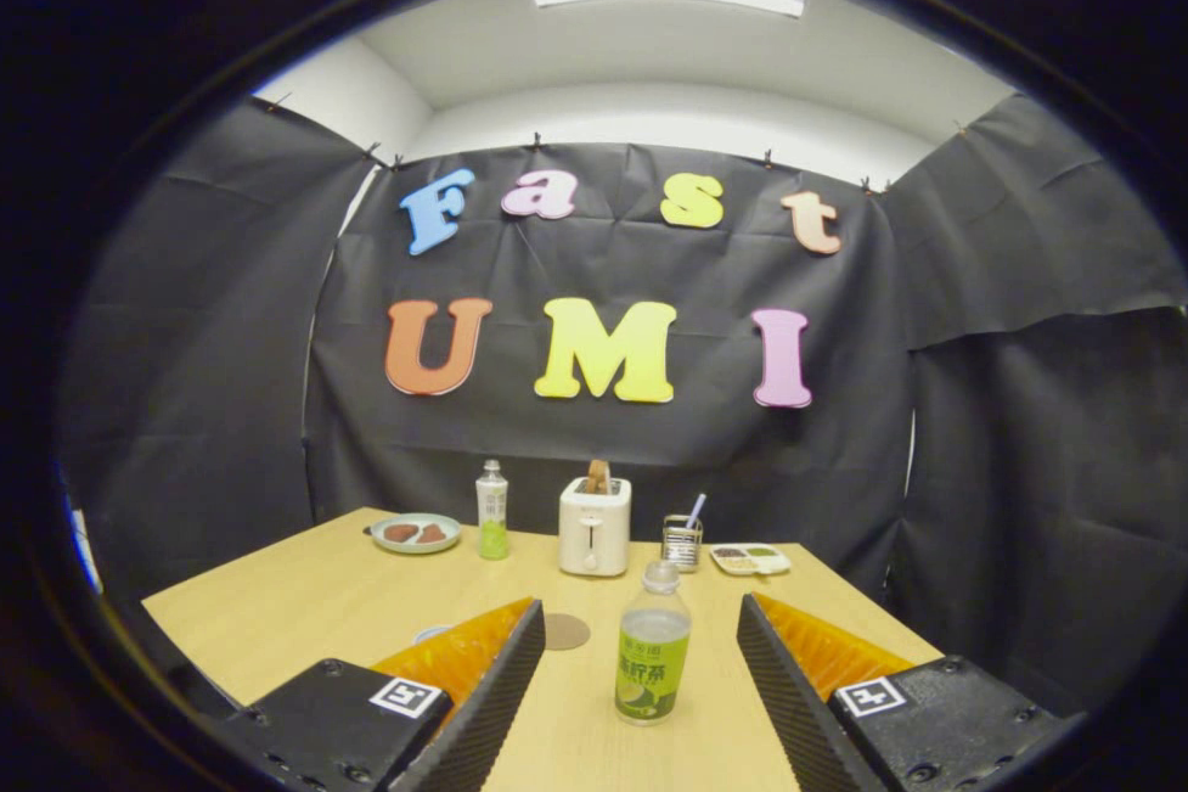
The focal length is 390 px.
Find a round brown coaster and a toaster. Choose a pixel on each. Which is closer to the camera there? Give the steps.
Round brown coaster: pixel (567, 630), depth ~ 44.9 cm
Toaster: pixel (594, 515), depth ~ 64.8 cm
Compare the depths: 44.9 < 64.8
Answer: round brown coaster
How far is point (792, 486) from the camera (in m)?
0.965
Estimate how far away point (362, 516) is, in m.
0.813
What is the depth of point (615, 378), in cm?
94.8
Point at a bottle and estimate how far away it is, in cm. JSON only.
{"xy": [653, 624], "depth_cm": 26.6}
